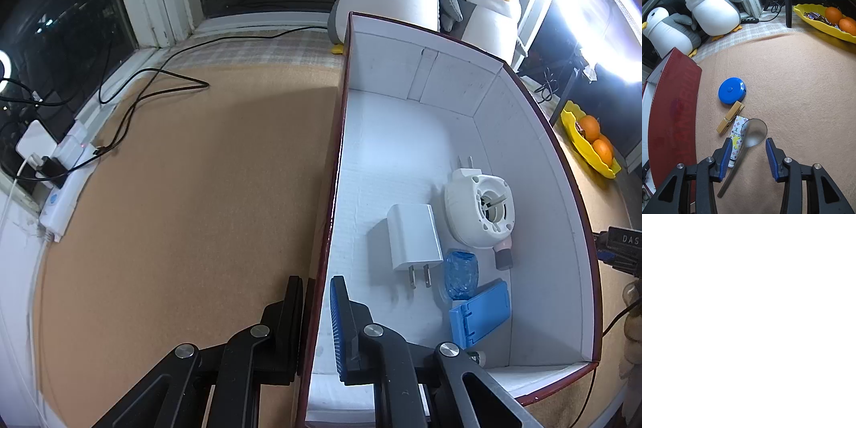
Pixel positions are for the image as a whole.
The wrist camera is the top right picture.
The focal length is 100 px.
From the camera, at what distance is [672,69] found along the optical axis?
0.141m

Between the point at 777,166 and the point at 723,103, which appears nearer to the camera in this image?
the point at 777,166

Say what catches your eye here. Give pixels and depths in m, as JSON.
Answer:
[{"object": "blue tape measure", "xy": [731, 93], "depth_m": 0.167}, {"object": "wooden clothespin", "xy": [730, 118], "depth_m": 0.155}, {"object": "metal spoon", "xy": [748, 141], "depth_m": 0.141}, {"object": "patterned tube", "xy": [736, 138], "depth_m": 0.146}]

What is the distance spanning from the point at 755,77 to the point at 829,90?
134 millimetres

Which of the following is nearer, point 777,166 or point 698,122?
point 777,166

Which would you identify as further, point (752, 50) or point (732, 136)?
point (752, 50)

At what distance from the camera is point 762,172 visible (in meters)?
0.128

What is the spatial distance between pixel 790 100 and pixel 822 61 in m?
0.115

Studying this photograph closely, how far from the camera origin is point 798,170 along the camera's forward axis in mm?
59

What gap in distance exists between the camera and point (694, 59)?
276 millimetres

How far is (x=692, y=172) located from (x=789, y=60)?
216 mm

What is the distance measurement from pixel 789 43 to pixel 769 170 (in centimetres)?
24.7

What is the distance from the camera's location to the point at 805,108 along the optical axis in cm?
13.7

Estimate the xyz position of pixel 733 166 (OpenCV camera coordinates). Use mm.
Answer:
(-25, 93, 138)

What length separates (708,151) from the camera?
164mm

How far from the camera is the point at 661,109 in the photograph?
116mm

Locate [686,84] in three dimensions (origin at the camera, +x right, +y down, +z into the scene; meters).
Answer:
(-0.128, -0.049, 0.178)

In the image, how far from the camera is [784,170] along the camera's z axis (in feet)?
0.212
